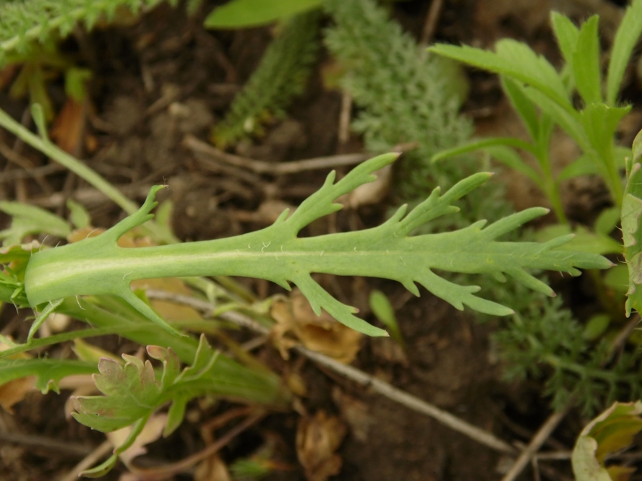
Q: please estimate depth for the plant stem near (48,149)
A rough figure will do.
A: 13 cm
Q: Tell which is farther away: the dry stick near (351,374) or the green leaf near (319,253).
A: the dry stick
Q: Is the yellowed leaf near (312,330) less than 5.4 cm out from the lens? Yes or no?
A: no
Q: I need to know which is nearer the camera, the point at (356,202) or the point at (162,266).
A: the point at (162,266)
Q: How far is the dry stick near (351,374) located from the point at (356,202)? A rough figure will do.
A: 3 cm
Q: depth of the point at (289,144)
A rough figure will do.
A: 15 cm
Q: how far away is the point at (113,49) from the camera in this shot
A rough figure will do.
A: 17 cm
